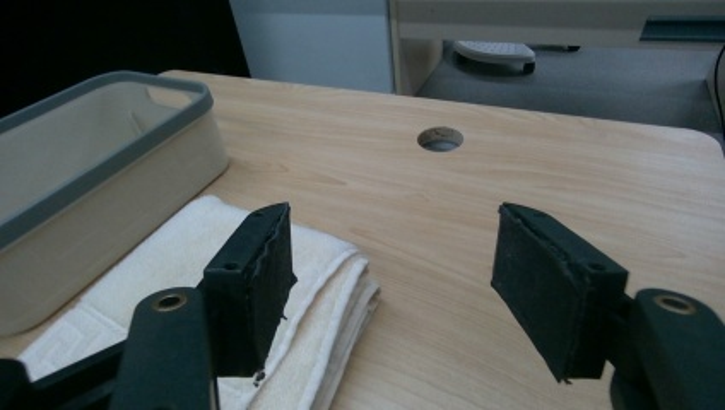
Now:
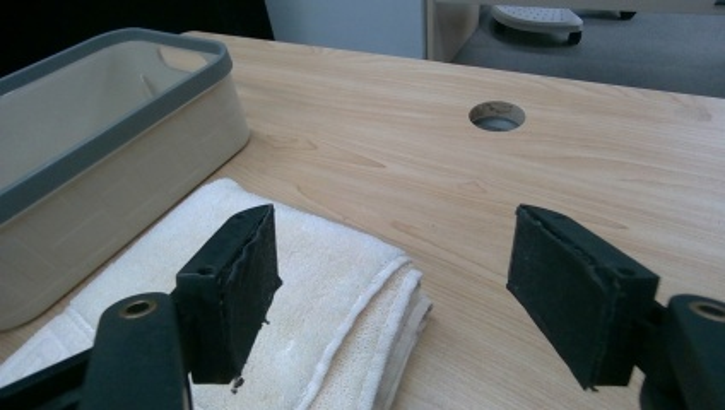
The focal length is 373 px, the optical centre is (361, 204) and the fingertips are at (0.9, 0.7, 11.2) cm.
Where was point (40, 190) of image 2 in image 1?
[52, 209]
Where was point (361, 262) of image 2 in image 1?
[320, 253]
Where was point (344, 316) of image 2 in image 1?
[307, 294]
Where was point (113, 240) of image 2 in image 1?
[112, 254]
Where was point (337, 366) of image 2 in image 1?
[302, 332]
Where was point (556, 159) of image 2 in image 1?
[486, 173]
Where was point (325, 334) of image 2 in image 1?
[292, 308]
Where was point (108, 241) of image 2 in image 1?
[107, 255]
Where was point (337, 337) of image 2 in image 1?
[301, 309]
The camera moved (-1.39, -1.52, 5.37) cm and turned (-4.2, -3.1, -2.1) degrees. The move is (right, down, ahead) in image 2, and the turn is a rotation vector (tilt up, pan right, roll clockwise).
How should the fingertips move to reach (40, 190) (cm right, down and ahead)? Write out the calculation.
In image 1: (52, 209)
Lens distortion: small
With the camera's turn undone = (52, 209) rotated by (4.2, 3.1, 2.1) degrees = (84, 171)
Disparity in x = 84 - 40 = 44 px
Pixels from centre = 84 - 361 = -277 px
Depth = (focal length * move right - pixels from centre * move ahead) / disparity = (373 * (-1.39) - (-277) * 5.37) / 44 = (-518.47 - (-1487.49)) / 44 = 969.02 / 44 = 22.0 cm
Right of the camera: about -19.2 cm
Down from the camera: about -0.8 cm
Offset = (right, down, depth) - fingertips = (-19.2, -0.8, 22.0) - (0.9, 0.7, 11.2) = (-20.1, -1.5, 10.8) cm
Between the fingers? no
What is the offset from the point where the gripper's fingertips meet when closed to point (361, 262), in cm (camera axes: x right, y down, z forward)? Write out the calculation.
In image 1: (320, 253)
Lens distortion: small
With the camera's turn undone = (320, 253) rotated by (4.2, 3.1, 2.1) degrees = (339, 224)
Disparity in y = 224 - 262 = -38 px
Pixels from centre = 224 - 204 = 20 px
Depth = (focal length * move down - pixels from centre * move ahead) / disparity = (373 * (-1.52) - 20 * 5.37) / (-38) = (-566.96 - 107.4) / (-38) = -674.36 / (-38) = 17.7 cm
Right of the camera = (x - centre x) * depth / focal length = (361 - 361) * 17.7 / 373 = 0.0 cm
Down from the camera = (y - centre y) * depth / focal length = (262 - 204) * 17.7 / 373 = 2.8 cm
Offset = (right, down, depth) - fingertips = (0.0, 2.8, 17.7) - (0.9, 0.7, 11.2) = (-0.9, 2.1, 6.5) cm
Between the fingers? no
